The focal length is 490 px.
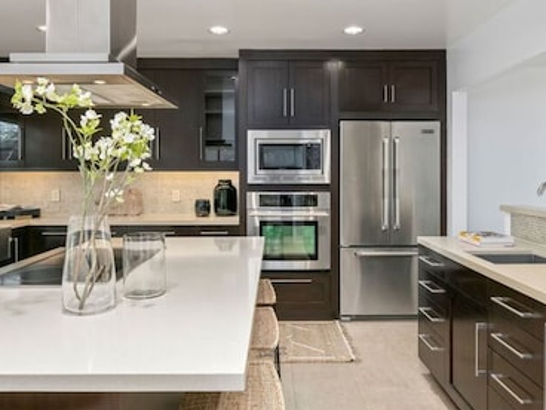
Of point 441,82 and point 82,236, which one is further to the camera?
point 441,82

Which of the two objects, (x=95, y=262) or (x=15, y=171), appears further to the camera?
(x=15, y=171)

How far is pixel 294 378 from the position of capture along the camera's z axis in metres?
3.22

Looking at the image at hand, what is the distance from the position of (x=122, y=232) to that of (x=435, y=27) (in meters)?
3.05

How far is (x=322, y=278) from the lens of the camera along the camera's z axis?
14.6 ft

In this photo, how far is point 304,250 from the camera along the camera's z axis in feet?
14.5

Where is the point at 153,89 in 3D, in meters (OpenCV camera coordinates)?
(-0.55, -0.53, 2.23)

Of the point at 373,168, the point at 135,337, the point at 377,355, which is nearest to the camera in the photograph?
the point at 135,337

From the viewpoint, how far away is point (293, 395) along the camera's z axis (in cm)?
297

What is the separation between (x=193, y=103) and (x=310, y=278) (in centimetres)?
196

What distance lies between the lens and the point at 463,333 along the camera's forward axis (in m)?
2.56

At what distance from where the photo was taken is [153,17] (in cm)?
338

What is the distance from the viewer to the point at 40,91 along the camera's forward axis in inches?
51.3

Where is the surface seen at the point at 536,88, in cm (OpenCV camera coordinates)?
(245, -109, 460)

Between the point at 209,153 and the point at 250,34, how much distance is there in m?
1.26

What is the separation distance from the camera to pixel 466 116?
4.34 meters

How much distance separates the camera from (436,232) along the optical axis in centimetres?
443

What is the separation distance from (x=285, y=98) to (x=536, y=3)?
2.09m

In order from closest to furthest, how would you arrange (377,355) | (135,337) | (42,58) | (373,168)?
(135,337)
(42,58)
(377,355)
(373,168)

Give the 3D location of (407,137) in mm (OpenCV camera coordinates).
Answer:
(1187, -603, 4371)

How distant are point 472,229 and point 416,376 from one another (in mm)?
2492

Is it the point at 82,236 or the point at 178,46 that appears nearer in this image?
the point at 82,236

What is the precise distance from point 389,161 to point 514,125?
1.40 m
